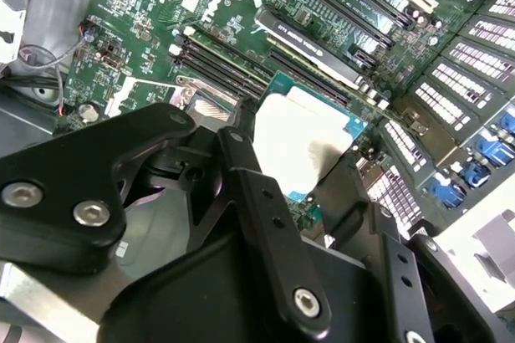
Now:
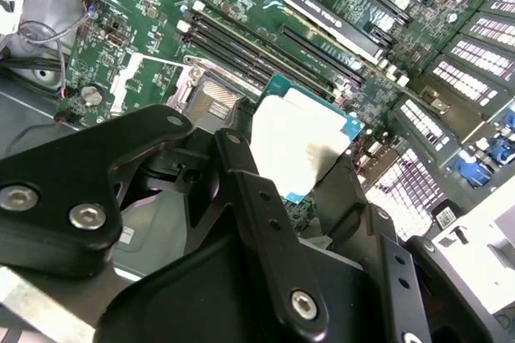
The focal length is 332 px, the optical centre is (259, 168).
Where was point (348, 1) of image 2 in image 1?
[332, 25]
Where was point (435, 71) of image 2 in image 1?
[417, 92]
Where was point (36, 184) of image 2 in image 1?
on the gripper
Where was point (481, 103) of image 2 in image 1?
[456, 128]
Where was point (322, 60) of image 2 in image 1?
[308, 81]
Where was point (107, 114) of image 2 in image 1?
hidden
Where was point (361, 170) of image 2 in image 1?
hidden
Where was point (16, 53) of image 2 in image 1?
[16, 71]
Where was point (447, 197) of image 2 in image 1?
[424, 216]
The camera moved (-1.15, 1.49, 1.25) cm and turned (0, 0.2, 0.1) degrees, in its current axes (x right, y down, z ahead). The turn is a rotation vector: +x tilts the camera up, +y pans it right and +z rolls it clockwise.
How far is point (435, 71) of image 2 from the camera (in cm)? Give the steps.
In image 1: (417, 92)
Lens distortion: small
Without the rotation = (417, 92) rotated by (0, -0.2, -0.1) degrees = (415, 92)
Shift in y = 92 - 71 = 21 px
Pixels from centre = 92 - 168 = -76 px
Depth = (focal length · move down - pixels from centre · move ahead) / shift = (332 · 1.49 - (-76) · 1.25) / 21 = (494.68 - (-95)) / 21 = 589.68 / 21 = 28.1 cm
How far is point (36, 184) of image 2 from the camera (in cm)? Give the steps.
In image 1: it moves with the camera, so can't triangulate
Estimated depth ≈ 6.6 cm
